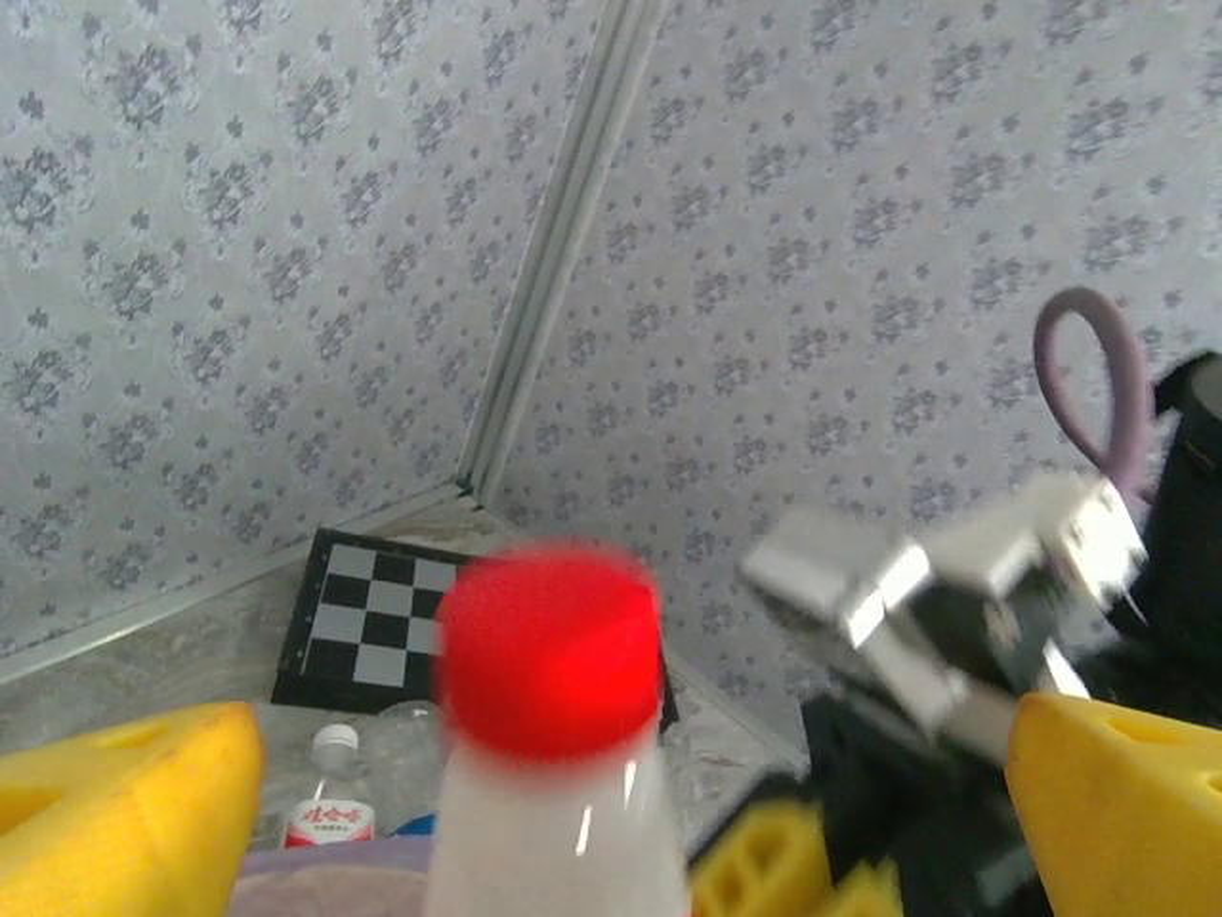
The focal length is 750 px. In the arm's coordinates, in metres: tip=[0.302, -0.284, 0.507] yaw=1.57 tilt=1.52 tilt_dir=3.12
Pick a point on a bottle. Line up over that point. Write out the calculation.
Bottle: at (558, 826)
Where the gripper would land: (582, 830)
Error right in the picture: about -0.002 m
Error up in the picture: about 0.002 m
Picture right, in the arm's axes = (cos(yaw), sin(yaw)) = (cos(1.57), sin(1.57)) = (0.001, 1.000)
Picture up, in the arm's axes = (-sin(yaw), cos(yaw)) = (-1.000, 0.001)
Move = error right * picture right + error up * picture up = -0.002 * (0.001, 1.000) + 0.002 * (-1.000, 0.001) = (-0.002, -0.002) m
Target = tip + move = (0.302, -0.284) + (-0.002, -0.002) = (0.300, -0.286) m
Distance to move = sqrt((-0.002)^2 + (-0.002)^2) = 0.003 m
Lined up before moving (within 0.02 m)? 0.003 < 0.02, so yes
